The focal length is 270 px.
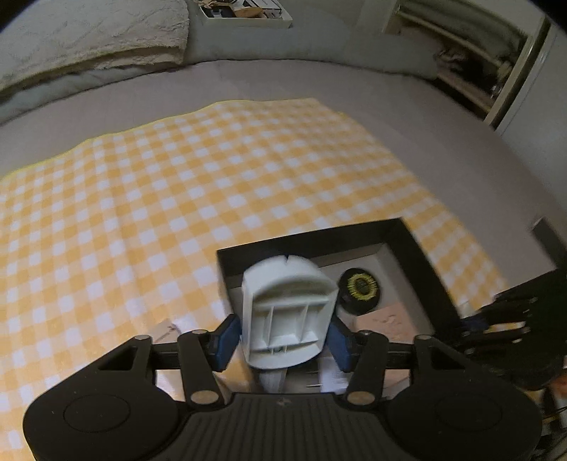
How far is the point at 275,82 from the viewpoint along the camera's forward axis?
0.587 meters

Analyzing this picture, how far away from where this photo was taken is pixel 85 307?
20.8 centimetres

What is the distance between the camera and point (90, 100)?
0.427 m

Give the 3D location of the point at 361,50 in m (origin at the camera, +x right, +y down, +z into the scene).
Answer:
(0.321, -0.859, 0.804)

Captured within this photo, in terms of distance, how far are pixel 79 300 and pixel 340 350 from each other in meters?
0.254

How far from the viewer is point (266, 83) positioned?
0.571 m

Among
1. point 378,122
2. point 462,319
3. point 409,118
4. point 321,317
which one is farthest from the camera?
point 409,118

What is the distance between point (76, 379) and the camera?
54mm

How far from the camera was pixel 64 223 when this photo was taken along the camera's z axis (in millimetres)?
250

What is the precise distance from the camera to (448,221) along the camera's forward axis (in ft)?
1.285

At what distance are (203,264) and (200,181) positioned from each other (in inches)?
5.07

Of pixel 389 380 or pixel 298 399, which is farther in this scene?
pixel 389 380

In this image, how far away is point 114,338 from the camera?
200mm

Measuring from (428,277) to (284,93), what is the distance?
1.774 feet

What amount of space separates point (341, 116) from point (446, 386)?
596 millimetres

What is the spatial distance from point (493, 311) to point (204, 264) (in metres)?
0.287

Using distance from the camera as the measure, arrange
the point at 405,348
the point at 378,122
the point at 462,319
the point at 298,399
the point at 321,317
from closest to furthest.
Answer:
1. the point at 298,399
2. the point at 405,348
3. the point at 321,317
4. the point at 462,319
5. the point at 378,122

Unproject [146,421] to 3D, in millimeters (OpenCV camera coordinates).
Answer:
(-32, 38, 47)

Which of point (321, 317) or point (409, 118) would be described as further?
point (409, 118)

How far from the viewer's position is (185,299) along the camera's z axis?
0.239m

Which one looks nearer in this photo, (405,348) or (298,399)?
(298,399)

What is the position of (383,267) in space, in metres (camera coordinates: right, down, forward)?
(0.120, 0.011, 0.301)

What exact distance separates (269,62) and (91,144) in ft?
2.088
